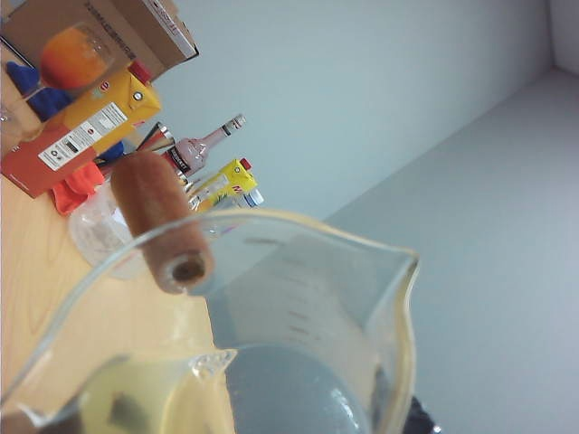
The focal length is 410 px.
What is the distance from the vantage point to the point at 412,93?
2.133 metres

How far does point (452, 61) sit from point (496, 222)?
84.9cm

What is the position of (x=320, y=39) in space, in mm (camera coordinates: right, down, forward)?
(115, -780, 1825)

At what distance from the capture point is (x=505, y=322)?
1607 millimetres

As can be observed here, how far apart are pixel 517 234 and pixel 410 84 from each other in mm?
894

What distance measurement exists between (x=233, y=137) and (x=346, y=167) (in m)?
0.667

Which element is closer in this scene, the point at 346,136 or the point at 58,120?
the point at 58,120

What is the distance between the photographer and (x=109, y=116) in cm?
56.8

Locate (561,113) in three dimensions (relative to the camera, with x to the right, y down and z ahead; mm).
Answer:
(1374, -527, 2127)

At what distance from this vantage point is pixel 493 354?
1551mm

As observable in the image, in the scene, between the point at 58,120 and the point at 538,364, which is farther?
the point at 538,364

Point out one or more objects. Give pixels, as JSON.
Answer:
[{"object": "tilted cup", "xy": [298, 299]}, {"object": "little juice", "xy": [137, 398]}]

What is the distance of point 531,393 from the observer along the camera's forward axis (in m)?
1.413

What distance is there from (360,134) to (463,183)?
0.593 metres

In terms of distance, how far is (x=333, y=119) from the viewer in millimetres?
2072

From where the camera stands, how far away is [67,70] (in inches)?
24.13

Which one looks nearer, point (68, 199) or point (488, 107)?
point (68, 199)

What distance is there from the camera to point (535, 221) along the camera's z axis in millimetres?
1823
